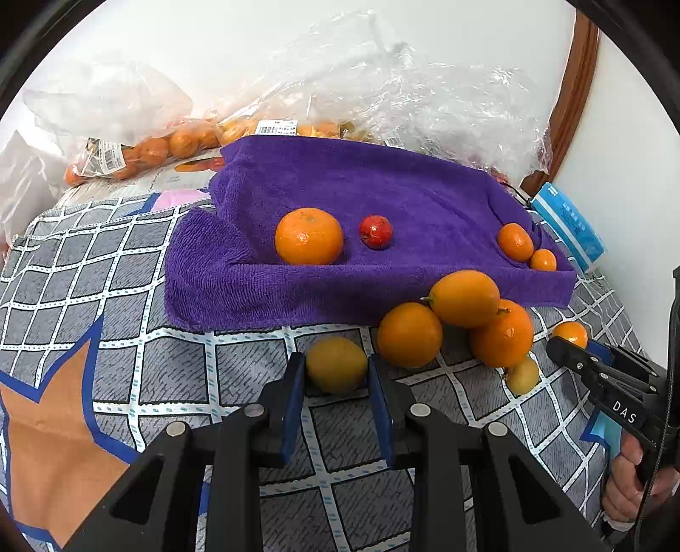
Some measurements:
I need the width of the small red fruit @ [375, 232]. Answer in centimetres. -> 2.5cm
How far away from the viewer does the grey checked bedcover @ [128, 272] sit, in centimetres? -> 13.6cm
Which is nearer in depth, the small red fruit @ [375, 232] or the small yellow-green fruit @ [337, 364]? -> The small yellow-green fruit
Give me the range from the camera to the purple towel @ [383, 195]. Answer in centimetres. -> 24.7cm
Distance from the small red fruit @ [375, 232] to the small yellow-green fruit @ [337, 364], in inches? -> 4.1in
